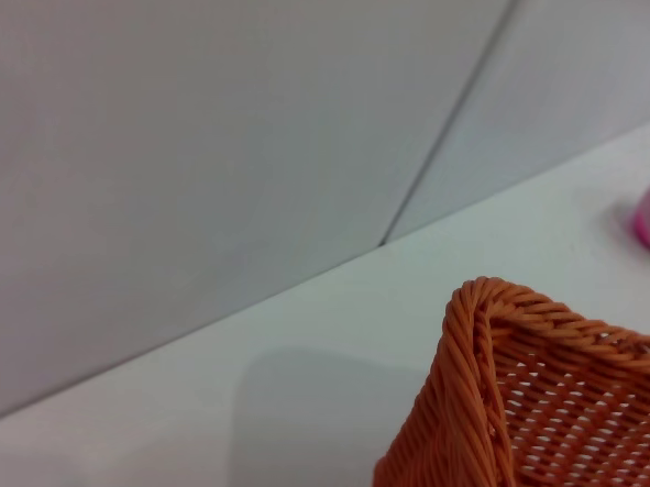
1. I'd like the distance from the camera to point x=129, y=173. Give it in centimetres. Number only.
23.4
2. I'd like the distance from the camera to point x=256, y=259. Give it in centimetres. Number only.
33.6
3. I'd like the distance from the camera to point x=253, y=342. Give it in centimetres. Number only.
34.2
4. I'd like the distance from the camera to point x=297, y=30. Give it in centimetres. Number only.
23.1
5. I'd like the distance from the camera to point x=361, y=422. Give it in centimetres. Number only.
32.4
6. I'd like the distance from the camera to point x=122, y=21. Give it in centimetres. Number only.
18.6
